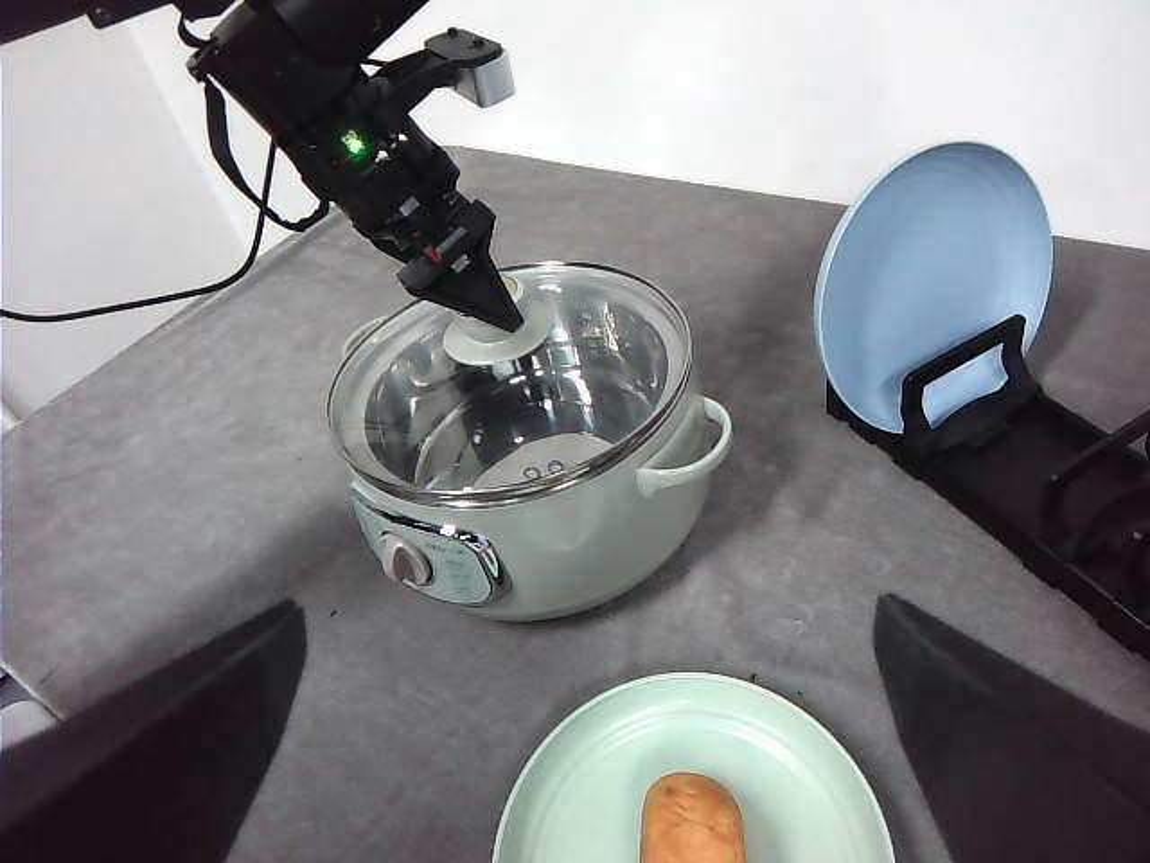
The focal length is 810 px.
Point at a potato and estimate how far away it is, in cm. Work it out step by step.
Location: (692, 818)
Endpoints: (642, 817), (741, 817)
Span in the image = 741 - 642 = 99 px
Actual span ≈ 4.9 cm
Depth = focal length * actual span / span in the image = 810 * 4.9 / 99 = 40.1 cm
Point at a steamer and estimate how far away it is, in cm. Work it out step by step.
Location: (541, 522)
Endpoints: (355, 511), (696, 382)
Span in the image = sqrt((696 - 355)^2 + (511 - 382)^2) = 365 px
Actual span ≈ 22.6 cm
Depth = focal length * actual span / span in the image = 810 * 22.6 / 365 = 50.2 cm
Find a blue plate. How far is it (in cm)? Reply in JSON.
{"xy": [935, 277], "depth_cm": 58.3}
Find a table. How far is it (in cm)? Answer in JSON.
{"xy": [236, 468], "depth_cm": 72.1}
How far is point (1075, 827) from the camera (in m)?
0.074
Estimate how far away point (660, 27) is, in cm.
84.6
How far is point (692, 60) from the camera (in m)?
0.850
